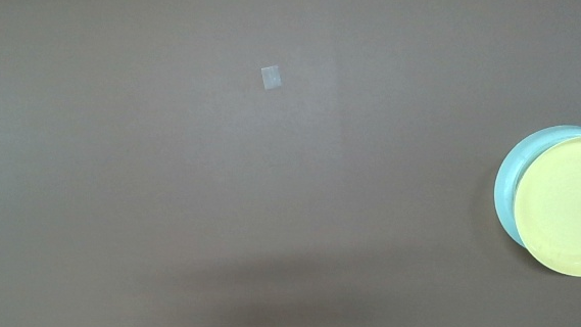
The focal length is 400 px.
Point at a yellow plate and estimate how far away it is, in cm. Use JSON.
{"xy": [555, 207], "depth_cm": 51.0}
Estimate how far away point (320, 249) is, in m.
0.57
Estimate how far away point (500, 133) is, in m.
0.54
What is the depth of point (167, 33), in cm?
55.3
